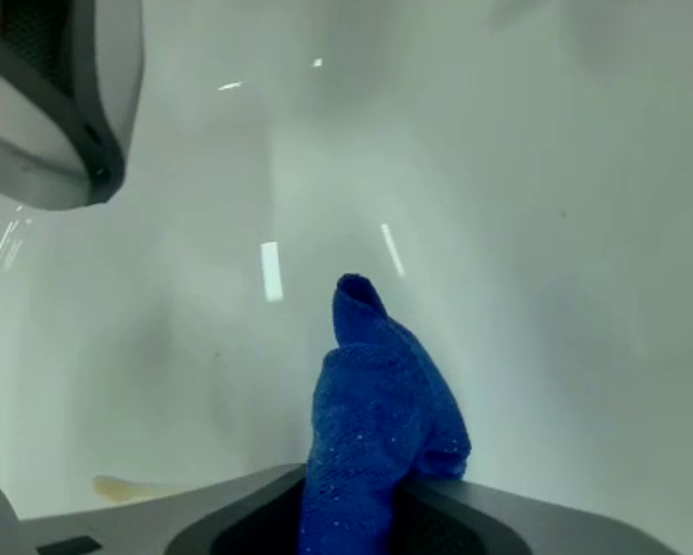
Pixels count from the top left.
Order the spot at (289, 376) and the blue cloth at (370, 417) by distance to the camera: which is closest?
The blue cloth at (370, 417) is the nearer one.
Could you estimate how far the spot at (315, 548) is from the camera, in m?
Roughly 0.058 metres.
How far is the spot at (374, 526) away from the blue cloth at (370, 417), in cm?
Around 4.0 centimetres, point to point.
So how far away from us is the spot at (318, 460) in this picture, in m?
Maybe 0.079 metres.
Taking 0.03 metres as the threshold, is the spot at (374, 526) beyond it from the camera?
yes
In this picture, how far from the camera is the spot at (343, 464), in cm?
About 7.5 centimetres from the camera.
